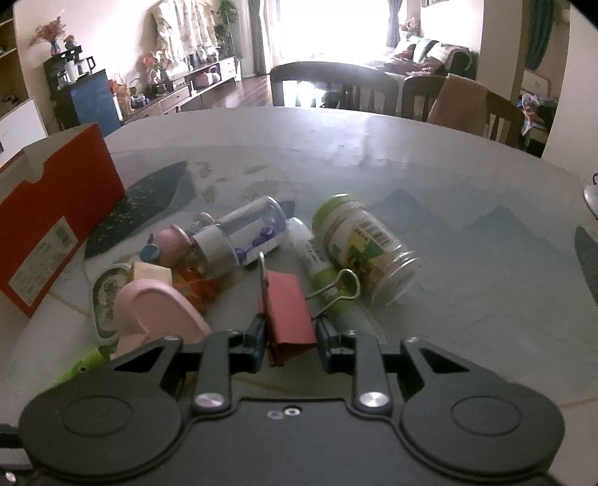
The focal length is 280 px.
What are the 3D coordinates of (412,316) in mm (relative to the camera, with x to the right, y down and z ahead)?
(84, 43, 181)

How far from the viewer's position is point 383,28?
10.158 ft

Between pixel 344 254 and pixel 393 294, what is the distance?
0.148ft

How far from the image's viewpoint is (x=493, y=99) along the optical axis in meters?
0.627

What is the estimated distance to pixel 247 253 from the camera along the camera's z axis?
20.7 centimetres

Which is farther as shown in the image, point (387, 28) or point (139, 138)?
point (387, 28)

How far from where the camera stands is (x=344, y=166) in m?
0.318

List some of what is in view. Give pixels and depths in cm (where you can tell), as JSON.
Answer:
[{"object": "clear vial", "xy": [239, 234]}, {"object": "green-lidded jar", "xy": [364, 243], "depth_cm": 17.4}, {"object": "pink binder clip", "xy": [288, 303], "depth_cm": 14.5}]

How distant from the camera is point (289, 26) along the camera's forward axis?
3432 mm

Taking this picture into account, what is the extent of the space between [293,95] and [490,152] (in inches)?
30.69

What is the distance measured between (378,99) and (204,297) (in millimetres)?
869

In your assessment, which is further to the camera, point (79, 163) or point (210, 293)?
point (79, 163)

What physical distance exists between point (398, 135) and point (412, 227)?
216 mm

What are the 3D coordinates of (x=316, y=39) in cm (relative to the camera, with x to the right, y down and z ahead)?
(36.5, -351.0, 350.8)

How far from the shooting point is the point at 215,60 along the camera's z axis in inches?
125.44

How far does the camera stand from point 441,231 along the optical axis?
0.237 m

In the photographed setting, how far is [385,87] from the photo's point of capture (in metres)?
0.704
